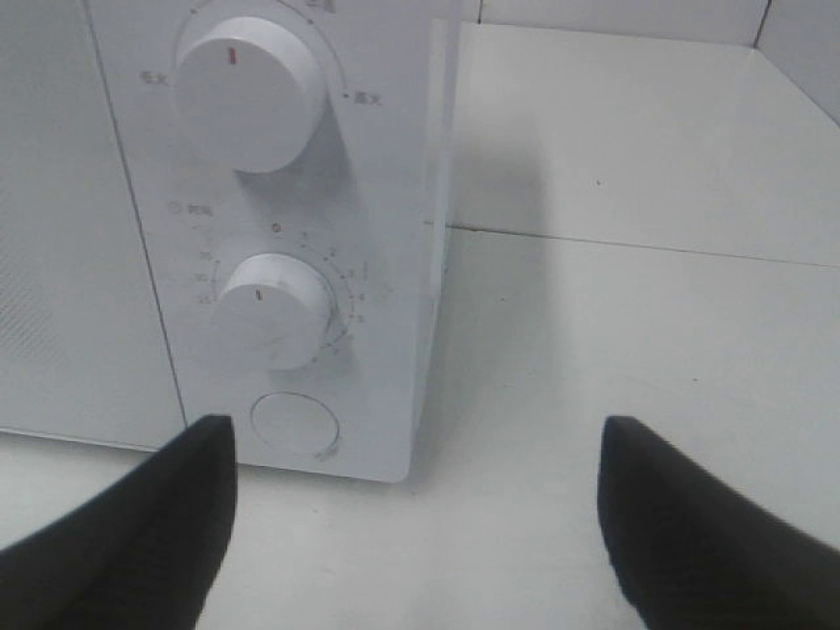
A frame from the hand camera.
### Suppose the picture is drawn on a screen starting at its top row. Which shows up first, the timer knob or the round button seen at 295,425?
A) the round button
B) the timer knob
B) the timer knob

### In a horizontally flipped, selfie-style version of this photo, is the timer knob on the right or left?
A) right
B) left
A) right

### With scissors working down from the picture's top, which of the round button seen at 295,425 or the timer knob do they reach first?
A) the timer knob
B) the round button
A) the timer knob

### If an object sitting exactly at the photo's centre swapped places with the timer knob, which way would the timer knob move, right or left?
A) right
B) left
A) right

